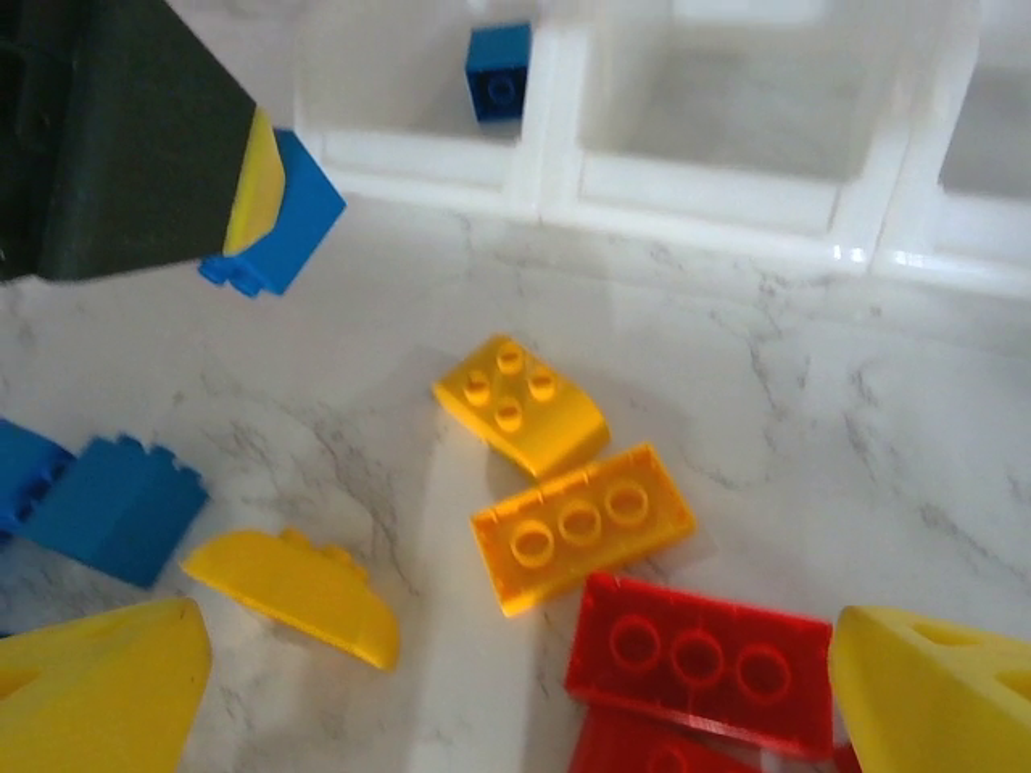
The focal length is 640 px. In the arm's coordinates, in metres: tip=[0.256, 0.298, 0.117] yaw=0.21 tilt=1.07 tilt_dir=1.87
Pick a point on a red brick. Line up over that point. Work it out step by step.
Red brick: at (701, 661)
Going straight down, the gripper lands at: (575, 734)
Gap right in the picture ≈ 0.034 m
Gap up in the picture ≈ 0.014 m
Picture right, in the arm's axes = (cos(yaw), sin(yaw)) = (cos(0.21), sin(0.21)) = (0.978, 0.208)
Picture up, in the arm's axes = (-sin(yaw), cos(yaw)) = (-0.208, 0.978)
Move = gap right × picture right + gap up × picture up = 0.034 × (0.978, 0.208) + 0.014 × (-0.208, 0.978) = (0.030, 0.021) m
Goal = tip + move = (0.256, 0.298) + (0.030, 0.021) = (0.286, 0.319) m
Distance to move = √(0.030² + 0.021²) = 0.037 m
Lined up before the move (within 0.02 m)? 0.037 ≥ 0.02, so no
